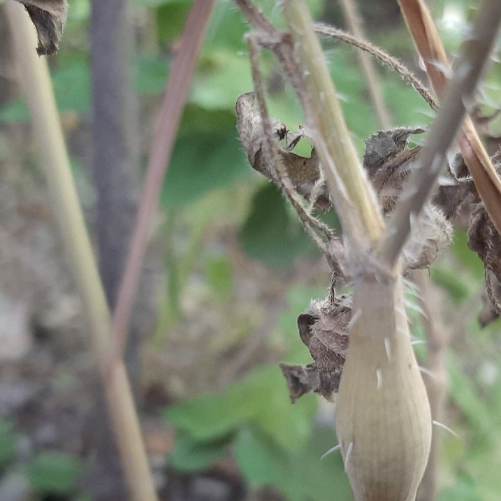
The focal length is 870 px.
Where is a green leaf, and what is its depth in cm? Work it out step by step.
Pixel: (297, 472)
Edges: (235, 446), (351, 494)
Size in pixels = √((351 − 235)² + (494 − 446)²) = 126 px
Actual size ≈ 3.0 cm
Depth = focal length × actual size / size in pixels = 870 × 3.0 / 126 = 20.7 cm
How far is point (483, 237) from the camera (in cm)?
8.6
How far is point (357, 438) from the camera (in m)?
0.069
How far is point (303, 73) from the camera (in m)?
0.071
